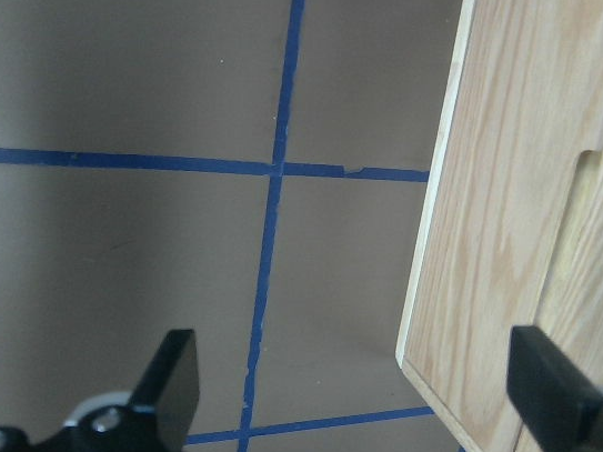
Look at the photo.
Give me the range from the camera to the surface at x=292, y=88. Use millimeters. 375 mm
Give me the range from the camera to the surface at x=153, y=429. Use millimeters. 111 mm
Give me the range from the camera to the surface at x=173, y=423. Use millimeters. 121 mm
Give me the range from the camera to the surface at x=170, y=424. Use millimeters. 119 mm
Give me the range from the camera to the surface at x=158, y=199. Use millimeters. 375 mm
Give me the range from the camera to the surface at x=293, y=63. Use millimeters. 370 mm
